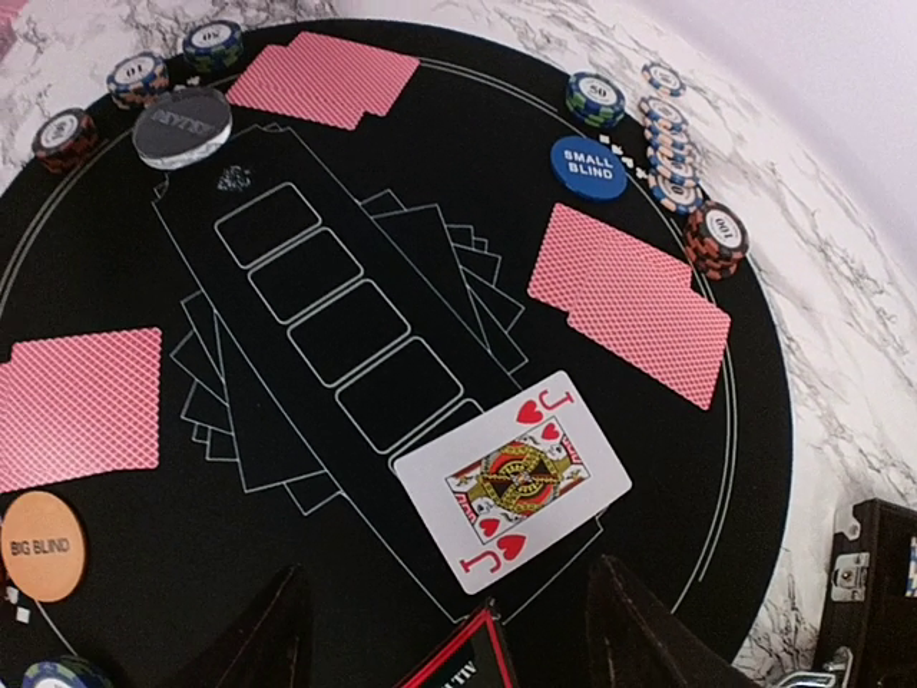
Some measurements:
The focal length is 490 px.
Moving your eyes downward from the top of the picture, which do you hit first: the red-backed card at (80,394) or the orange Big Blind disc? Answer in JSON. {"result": "the red-backed card"}
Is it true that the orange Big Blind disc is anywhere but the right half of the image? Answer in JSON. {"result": "yes"}
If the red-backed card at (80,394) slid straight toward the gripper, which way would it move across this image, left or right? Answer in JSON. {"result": "right"}
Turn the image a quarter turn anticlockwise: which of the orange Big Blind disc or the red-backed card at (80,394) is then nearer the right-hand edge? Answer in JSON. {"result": "the orange Big Blind disc"}
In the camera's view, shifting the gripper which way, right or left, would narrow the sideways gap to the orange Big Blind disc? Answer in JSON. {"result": "left"}
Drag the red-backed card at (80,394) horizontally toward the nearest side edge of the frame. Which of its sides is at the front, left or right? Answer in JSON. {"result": "left"}
